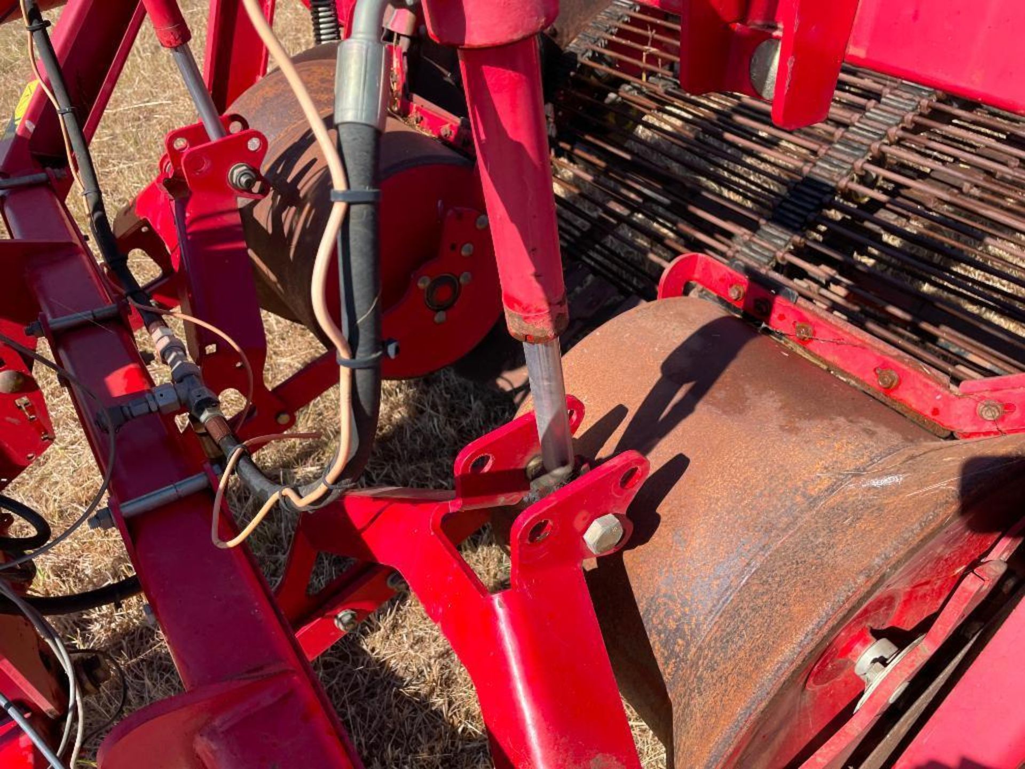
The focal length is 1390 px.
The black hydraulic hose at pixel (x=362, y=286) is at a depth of 1.12 m.
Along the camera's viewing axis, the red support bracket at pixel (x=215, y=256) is 1.67 m out.
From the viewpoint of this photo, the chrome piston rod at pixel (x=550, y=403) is 1.30 m away.
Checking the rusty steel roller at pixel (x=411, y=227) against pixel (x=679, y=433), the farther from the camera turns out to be the rusty steel roller at pixel (x=411, y=227).
